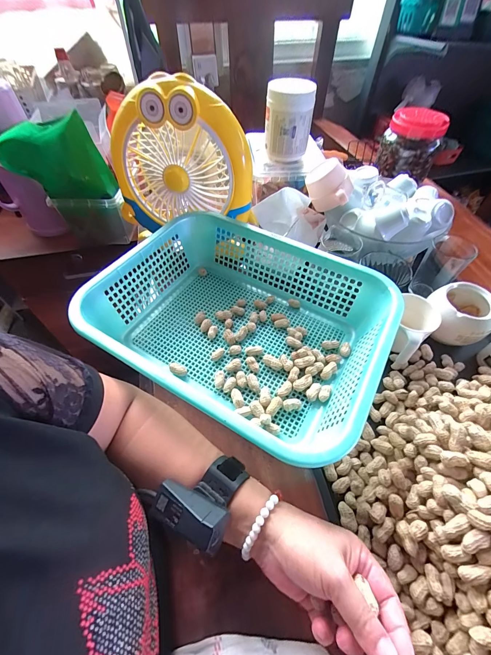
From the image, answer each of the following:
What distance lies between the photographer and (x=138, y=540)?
21.0 cm

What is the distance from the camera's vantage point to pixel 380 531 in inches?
11.60

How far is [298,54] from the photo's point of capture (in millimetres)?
1164

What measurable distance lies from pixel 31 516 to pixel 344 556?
238 millimetres

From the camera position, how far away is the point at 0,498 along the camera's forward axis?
15.7 cm

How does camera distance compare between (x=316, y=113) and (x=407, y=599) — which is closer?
(x=407, y=599)

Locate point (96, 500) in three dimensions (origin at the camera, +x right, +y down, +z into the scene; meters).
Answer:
(-0.106, 0.123, 0.199)

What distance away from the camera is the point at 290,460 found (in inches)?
10.26

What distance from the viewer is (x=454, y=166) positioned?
1450 millimetres

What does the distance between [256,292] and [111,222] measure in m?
0.388

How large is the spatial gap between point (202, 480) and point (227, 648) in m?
0.135

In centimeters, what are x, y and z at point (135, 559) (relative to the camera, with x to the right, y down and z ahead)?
(-7.9, 16.6, 20.1)

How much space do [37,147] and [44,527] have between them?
23.72 inches

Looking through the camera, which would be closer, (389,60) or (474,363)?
(474,363)

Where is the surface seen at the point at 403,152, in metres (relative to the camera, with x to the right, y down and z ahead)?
(0.360, -0.398, 0.637)

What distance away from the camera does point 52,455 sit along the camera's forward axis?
189 mm

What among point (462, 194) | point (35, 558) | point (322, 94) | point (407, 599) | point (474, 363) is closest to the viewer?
point (35, 558)

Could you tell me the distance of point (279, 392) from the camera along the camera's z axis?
0.386m

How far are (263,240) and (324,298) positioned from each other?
0.142 metres

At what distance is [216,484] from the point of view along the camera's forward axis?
27.3cm

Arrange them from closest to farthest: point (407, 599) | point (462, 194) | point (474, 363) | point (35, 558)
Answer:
point (35, 558)
point (407, 599)
point (474, 363)
point (462, 194)

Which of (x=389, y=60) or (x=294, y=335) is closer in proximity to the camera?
(x=294, y=335)

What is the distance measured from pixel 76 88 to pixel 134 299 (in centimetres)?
86.2
